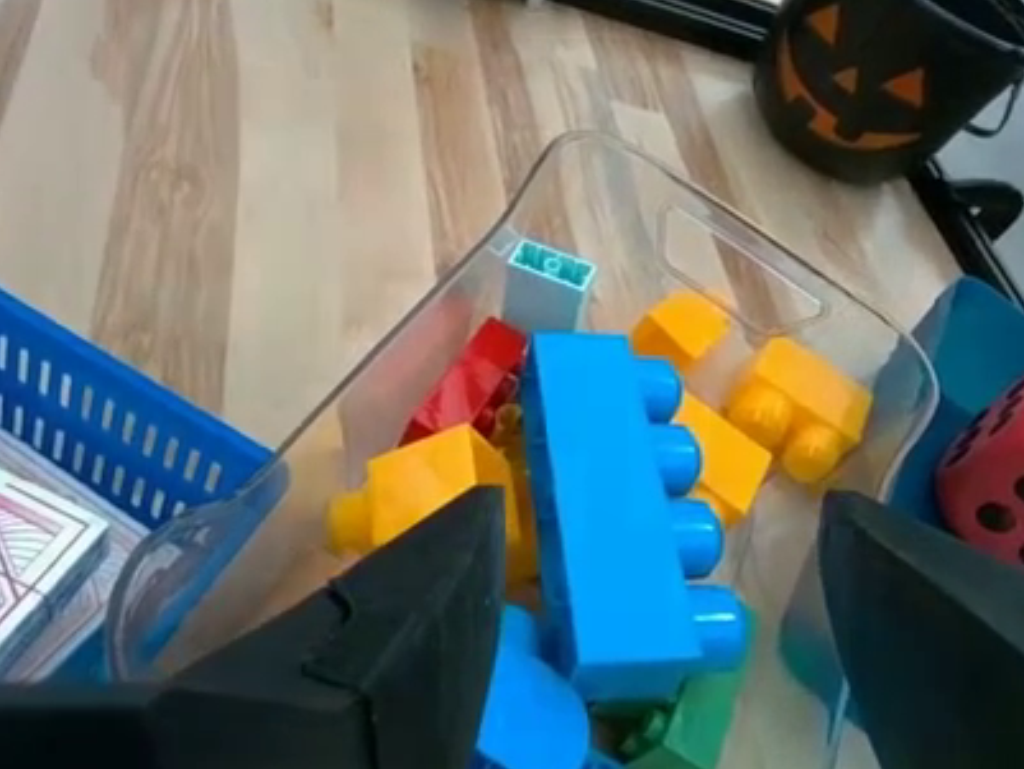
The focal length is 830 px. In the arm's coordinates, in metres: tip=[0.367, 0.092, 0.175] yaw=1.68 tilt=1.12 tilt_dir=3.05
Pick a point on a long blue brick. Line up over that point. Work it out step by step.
Long blue brick: at (647, 629)
Where the gripper would land: below the image
Error right in the image ≈ 0.060 m
Error up in the image ≈ 0.048 m
Image right, in the arm's axes = (cos(yaw), sin(yaw)) = (cos(1.68), sin(1.68)) = (-0.109, 0.994)
Image up, in the arm's axes = (-sin(yaw), cos(yaw)) = (-0.994, -0.109)
Move = error right * image right + error up * image up = 0.060 * (-0.109, 0.994) + 0.048 * (-0.994, -0.109) = (-0.054, 0.054) m
New position = tip + move = (0.367, 0.092) + (-0.054, 0.054) = (0.313, 0.146) m
Length of the move = sqrt((-0.054)^2 + 0.054^2) = 0.076 m
Lined up to begin with (within 0.02 m)? 0.076 >= 0.02, so no
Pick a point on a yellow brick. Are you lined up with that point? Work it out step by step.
Yellow brick: at (680, 328)
Where the gripper would land: below the image
Error right in the image ≈ 0.100 m
Error up in the image ≈ 0.217 m
Image right, in the arm's axes = (cos(yaw), sin(yaw)) = (cos(1.68), sin(1.68)) = (-0.109, 0.994)
Image up, in the arm's axes = (-sin(yaw), cos(yaw)) = (-0.994, -0.109)
Move = error right * image right + error up * image up = 0.100 * (-0.109, 0.994) + 0.217 * (-0.994, -0.109) = (-0.227, 0.076) m
New position = tip + move = (0.367, 0.092) + (-0.227, 0.076) = (0.140, 0.168) m
Length of the move = sqrt((-0.227)^2 + 0.076^2) = 0.239 m
Lined up (within 0.02 m)? 0.239 >= 0.02, so no
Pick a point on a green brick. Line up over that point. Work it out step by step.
Green brick: at (675, 747)
Where the gripper would land: below the image
Error right in the image ≈ 0.083 m
Error up in the image ≈ 0.026 m
Image right, in the arm's axes = (cos(yaw), sin(yaw)) = (cos(1.68), sin(1.68)) = (-0.109, 0.994)
Image up, in the arm's axes = (-sin(yaw), cos(yaw)) = (-0.994, -0.109)
Move = error right * image right + error up * image up = 0.083 * (-0.109, 0.994) + 0.026 * (-0.994, -0.109) = (-0.035, 0.080) m
New position = tip + move = (0.367, 0.092) + (-0.035, 0.080) = (0.332, 0.172) m
Length of the move = sqrt((-0.035)^2 + 0.080^2) = 0.087 m
Lined up to begin with (within 0.02 m)? 0.087 >= 0.02, so no
